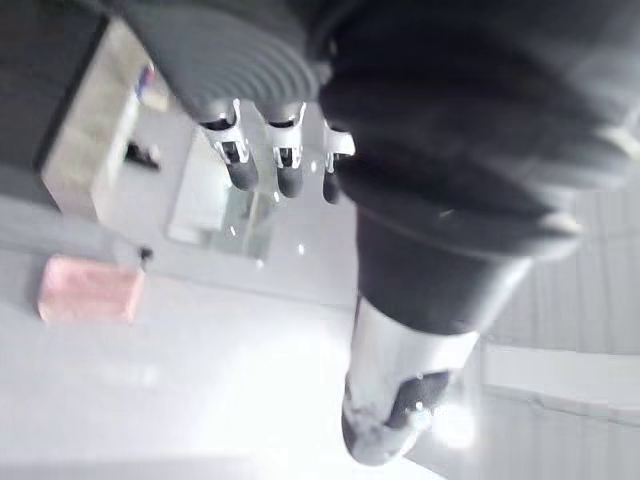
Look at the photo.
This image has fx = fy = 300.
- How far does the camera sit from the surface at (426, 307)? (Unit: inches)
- Roughly 3.0 in.
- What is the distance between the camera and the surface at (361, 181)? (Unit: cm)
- Depth: 6.8 cm.
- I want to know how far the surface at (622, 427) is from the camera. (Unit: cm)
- I'd say 128.2 cm.
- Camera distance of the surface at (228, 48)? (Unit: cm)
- Its depth is about 7.4 cm.
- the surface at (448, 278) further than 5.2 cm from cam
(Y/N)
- Y
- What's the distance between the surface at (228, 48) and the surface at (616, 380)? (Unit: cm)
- The distance is about 189.0 cm.
